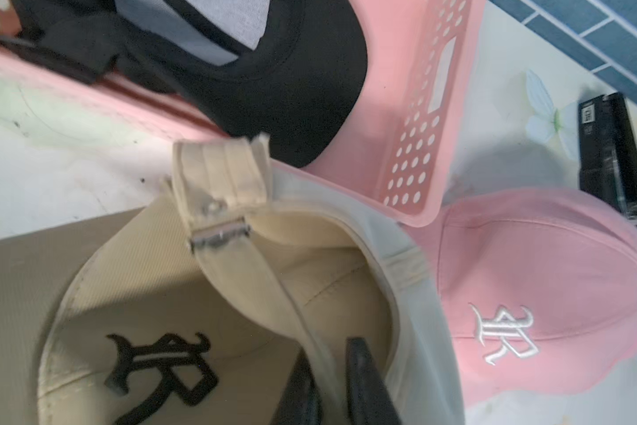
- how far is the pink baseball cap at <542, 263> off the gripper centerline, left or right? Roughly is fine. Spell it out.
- right: sixteen centimetres
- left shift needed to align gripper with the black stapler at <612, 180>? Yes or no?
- no
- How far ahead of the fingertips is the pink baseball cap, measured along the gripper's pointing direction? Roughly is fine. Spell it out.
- eleven centimetres
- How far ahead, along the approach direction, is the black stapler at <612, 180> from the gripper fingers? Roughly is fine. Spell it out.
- twenty-five centimetres
